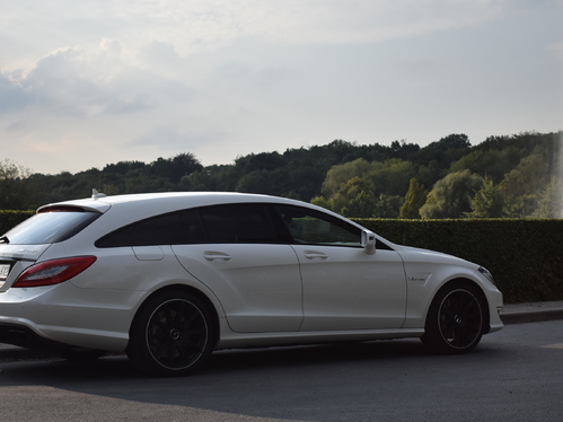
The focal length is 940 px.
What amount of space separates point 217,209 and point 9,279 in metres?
2.00

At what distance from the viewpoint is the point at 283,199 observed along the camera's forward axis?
948 centimetres

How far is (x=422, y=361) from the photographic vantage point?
375 inches

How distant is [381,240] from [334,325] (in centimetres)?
109

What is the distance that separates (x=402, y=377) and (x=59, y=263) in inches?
124

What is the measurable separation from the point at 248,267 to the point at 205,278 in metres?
0.46

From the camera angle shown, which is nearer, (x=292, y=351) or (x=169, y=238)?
(x=169, y=238)

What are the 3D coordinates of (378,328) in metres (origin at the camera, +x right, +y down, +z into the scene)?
(0.98, 1.19, 9.52)

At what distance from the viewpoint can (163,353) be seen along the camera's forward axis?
8303 millimetres

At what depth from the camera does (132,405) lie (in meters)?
7.00

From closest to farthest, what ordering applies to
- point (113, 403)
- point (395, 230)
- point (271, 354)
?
point (113, 403) → point (271, 354) → point (395, 230)

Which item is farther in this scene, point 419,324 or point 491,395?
point 419,324

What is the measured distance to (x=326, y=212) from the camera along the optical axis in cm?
947

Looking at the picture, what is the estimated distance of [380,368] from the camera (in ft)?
29.7

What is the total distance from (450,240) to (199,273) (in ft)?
28.2

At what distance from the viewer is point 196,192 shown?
9408 millimetres

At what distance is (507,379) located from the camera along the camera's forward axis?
326 inches

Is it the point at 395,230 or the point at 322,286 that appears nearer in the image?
the point at 322,286

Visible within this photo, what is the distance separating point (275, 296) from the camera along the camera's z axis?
886 centimetres

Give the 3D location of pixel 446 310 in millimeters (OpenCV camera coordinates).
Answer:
(1749, 1060, 10035)

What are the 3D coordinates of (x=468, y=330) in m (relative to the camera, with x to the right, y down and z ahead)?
(2.01, 1.28, 10.15)

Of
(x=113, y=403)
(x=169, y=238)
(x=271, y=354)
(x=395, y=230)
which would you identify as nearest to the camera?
(x=113, y=403)

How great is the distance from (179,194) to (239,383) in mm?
1936
